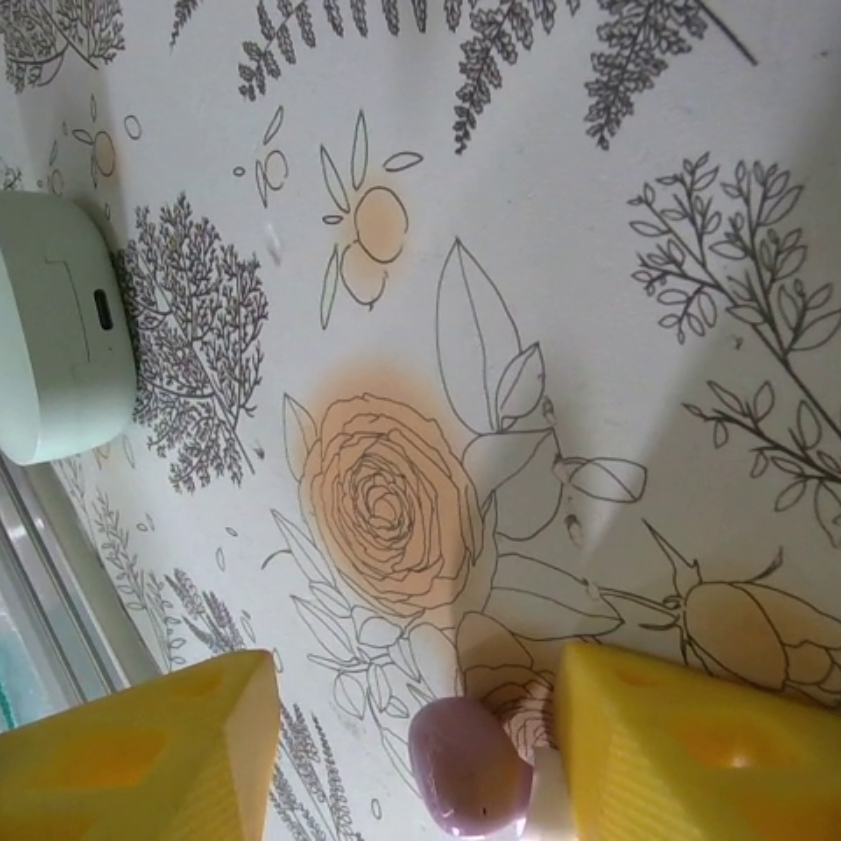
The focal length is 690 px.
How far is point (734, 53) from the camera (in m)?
0.064
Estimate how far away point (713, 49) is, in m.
0.065
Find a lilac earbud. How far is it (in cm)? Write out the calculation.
Pixel: (470, 771)
Opposite edges: (421, 792), (509, 740)
Size in the image = sqrt((509 - 421)**2 + (792 - 740)**2) = 102 px
Real size ~ 1.4 cm
Depth = focal length * real size / size in the image = 690 * 1.4 / 102 = 9.5 cm
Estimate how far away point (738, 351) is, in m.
0.070
